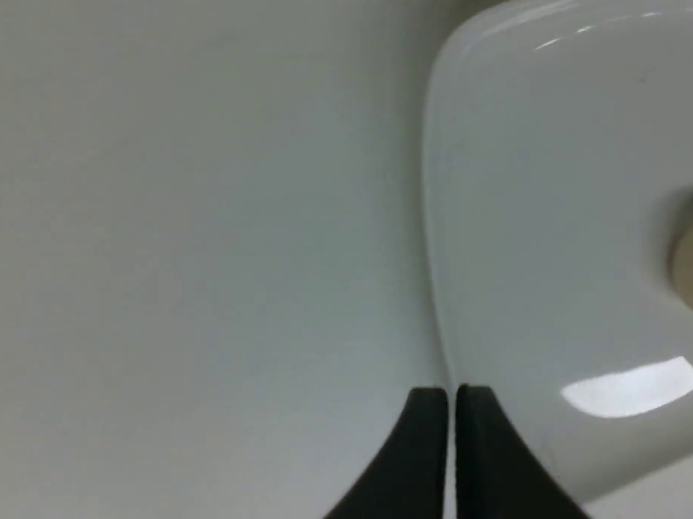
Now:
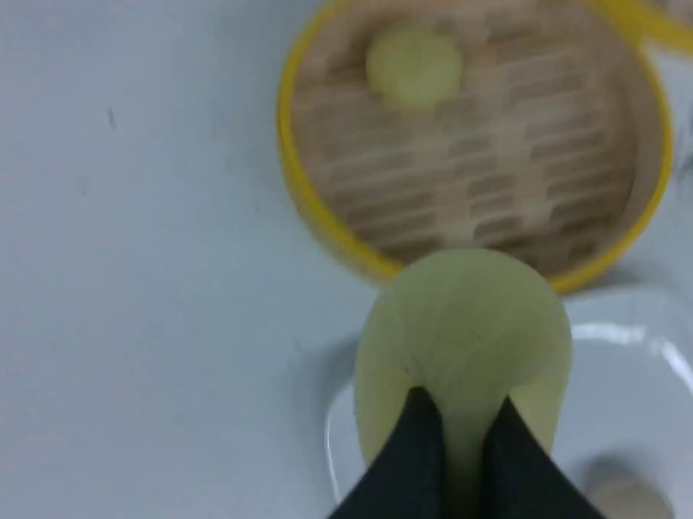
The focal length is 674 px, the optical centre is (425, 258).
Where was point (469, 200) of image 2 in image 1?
out of view
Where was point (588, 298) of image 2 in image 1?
out of view
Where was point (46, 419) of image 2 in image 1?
out of view
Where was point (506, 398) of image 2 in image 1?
on the gripper
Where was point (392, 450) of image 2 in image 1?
on the gripper
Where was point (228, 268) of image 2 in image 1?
out of view
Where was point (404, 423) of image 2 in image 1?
on the gripper
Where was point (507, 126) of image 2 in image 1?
out of view
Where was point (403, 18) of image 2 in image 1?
out of view
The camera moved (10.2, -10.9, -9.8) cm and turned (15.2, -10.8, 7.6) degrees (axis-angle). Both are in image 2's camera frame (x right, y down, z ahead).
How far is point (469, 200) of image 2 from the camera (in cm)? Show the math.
Match in image 1: out of view, so can't triangulate
Depth ~ 39.0 cm
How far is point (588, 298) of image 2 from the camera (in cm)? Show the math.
Match in image 1: out of view, so can't triangulate
Depth ~ 42.0 cm
